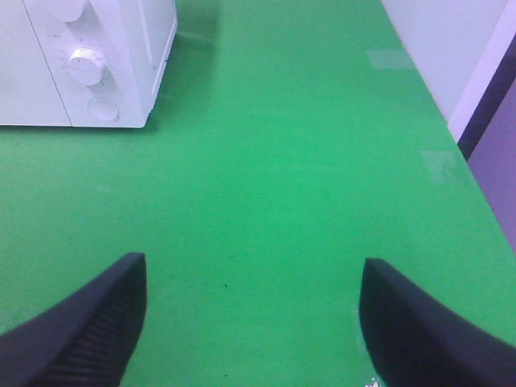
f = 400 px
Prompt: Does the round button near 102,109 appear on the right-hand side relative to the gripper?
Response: no

